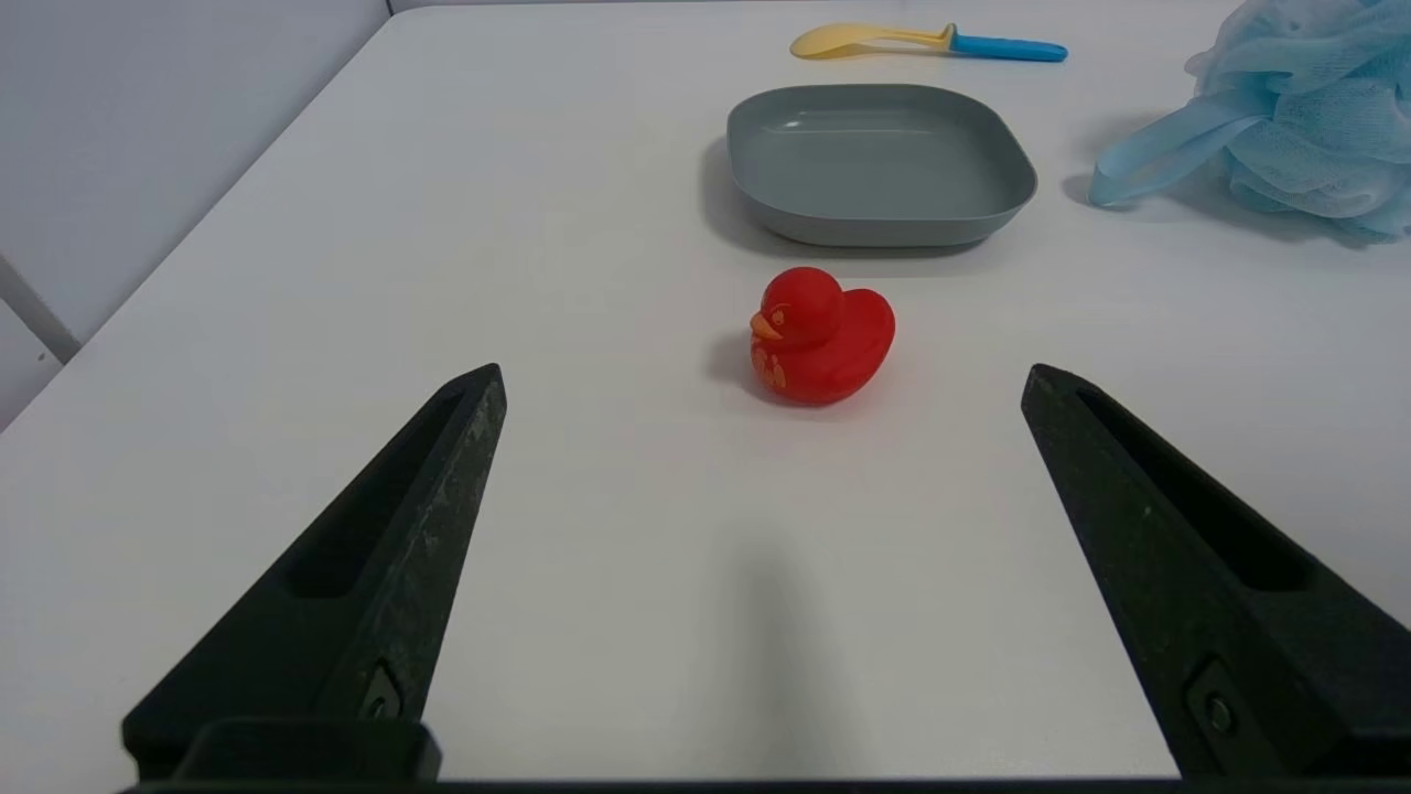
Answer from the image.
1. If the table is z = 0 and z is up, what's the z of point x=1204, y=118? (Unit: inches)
Its height is 1.6 inches.
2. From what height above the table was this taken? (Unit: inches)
The camera is at 6.9 inches.
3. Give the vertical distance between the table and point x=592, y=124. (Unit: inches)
It's 0.0 inches up.
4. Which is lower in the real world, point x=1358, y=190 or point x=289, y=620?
Point x=1358, y=190 is lower.
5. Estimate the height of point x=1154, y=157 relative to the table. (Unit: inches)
Its height is 0.9 inches.
